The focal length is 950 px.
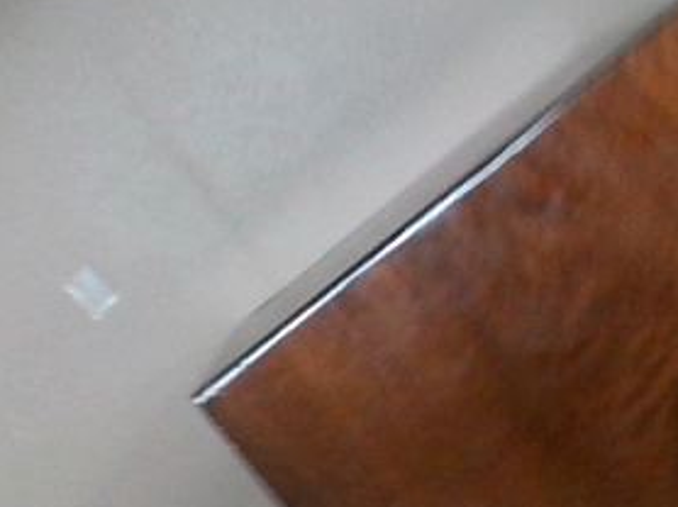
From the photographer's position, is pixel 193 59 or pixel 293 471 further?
pixel 193 59

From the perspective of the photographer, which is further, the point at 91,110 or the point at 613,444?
the point at 91,110

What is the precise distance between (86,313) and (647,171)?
1.152 ft

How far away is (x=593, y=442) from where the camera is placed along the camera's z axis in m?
0.383

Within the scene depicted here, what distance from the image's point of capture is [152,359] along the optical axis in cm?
58.5

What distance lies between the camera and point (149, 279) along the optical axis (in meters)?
0.582

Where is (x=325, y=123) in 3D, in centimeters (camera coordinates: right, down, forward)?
(-1.0, -7.9, 57.8)

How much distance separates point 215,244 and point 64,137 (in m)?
0.116

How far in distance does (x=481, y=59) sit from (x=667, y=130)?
8.52 inches

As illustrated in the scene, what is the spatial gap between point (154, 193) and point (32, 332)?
0.118 m

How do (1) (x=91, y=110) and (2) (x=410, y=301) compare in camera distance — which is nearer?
(2) (x=410, y=301)

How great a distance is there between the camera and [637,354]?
38.1cm

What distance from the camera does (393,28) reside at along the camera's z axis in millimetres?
575

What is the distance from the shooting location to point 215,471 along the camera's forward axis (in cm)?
59.0

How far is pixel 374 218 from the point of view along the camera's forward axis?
1.915ft

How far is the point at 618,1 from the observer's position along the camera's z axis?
0.576 metres

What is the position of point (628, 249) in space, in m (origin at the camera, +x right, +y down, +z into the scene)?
(0.110, -0.001, 0.379)

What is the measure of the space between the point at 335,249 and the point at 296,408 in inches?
8.33

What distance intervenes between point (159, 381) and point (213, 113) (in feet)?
0.559

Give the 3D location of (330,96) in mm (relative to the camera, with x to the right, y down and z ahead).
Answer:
(-7, -95, 577)

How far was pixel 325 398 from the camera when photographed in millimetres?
381
